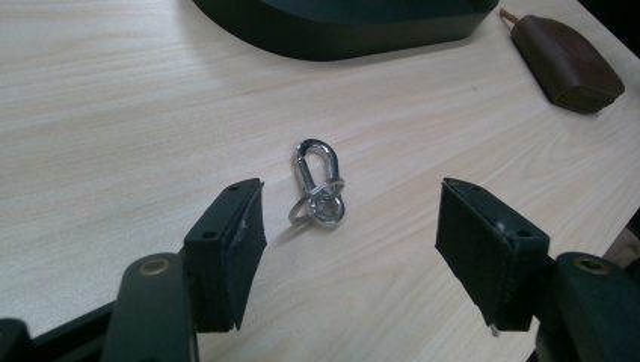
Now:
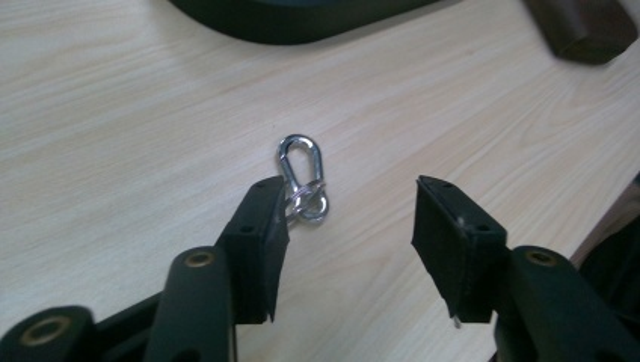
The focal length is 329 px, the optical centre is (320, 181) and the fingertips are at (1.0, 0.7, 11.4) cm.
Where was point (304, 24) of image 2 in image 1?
[325, 41]
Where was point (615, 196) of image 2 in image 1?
[615, 234]
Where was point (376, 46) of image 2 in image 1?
[389, 72]
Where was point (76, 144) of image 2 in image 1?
[92, 122]
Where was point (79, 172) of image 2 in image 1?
[91, 150]
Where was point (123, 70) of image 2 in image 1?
[148, 61]
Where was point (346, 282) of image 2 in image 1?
[359, 291]
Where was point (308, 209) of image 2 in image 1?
[323, 211]
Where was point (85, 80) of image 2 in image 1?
[110, 66]
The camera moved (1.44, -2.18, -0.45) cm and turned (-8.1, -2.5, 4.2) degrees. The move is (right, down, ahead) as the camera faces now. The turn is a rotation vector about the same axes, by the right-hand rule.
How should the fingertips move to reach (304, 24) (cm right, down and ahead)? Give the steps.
In image 1: (325, 41)
Lens distortion: small
Corrected for the turn = (325, 41) rotated by (8.1, 2.5, -4.2) degrees = (327, -19)
Parallax in y = -19 - 24 = -43 px
Pixels from centre = -19 - 181 = -200 px
Depth = (focal length * move down - pixels from centre * move ahead) / parallax = (329 * (-2.18) - (-200) * (-0.45)) / (-43) = (-717.22 - 90) / (-43) = -807.22 / (-43) = 18.8 cm
Right of the camera = (x - centre x) * depth / focal length = (304 - 320) * 18.8 / 329 = -0.9 cm
Down from the camera = (y - centre y) * depth / focal length = (24 - 181) * 18.8 / 329 = -9.0 cm
Offset = (right, down, depth) - fingertips = (-0.9, -9.0, 18.8) - (1.0, 0.7, 11.4) = (-1.9, -9.7, 7.4) cm
Is that point where the fingertips would close? no
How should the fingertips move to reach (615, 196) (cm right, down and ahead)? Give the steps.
In image 1: (615, 234)
Lens distortion: small
Corrected for the turn = (615, 234) rotated by (8.1, 2.5, -4.2) degrees = (641, 165)
Parallax in y = 165 - 196 = -31 px
Pixels from centre = 165 - 181 = -16 px
Depth = (focal length * move down - pixels from centre * move ahead) / parallax = (329 * (-2.18) - (-16) * (-0.45)) / (-31) = (-717.22 - 7.2) / (-31) = -724.42 / (-31) = 23.4 cm
Right of the camera: about 21.2 cm
Down from the camera: about 1.1 cm
Offset = (right, down, depth) - fingertips = (21.2, 1.1, 23.4) - (1.0, 0.7, 11.4) = (20.2, 0.4, 12.0) cm
Is that point where the fingertips would close? no
